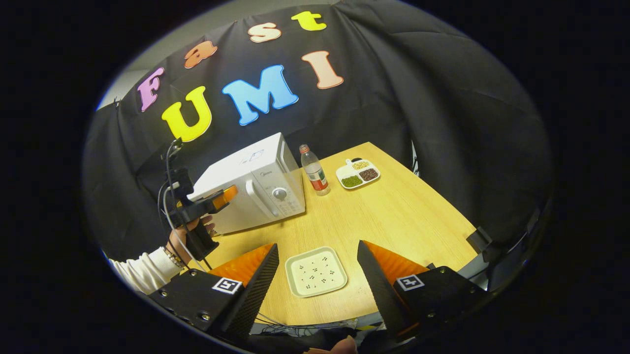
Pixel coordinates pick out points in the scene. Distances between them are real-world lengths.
Q1. Work out how far the spot at pixel (x=387, y=284) is from the spot at pixel (x=424, y=274).
A1. 2.6 cm

Q2. Distance of the spot at pixel (x=313, y=191) from the lens?
A2. 63.2 cm

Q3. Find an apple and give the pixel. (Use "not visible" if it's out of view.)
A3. not visible

Q4. What's the range from the camera to the food tray at pixel (x=315, y=272)? (Use "not visible" if it's out of view.)
A4. 34.3 cm

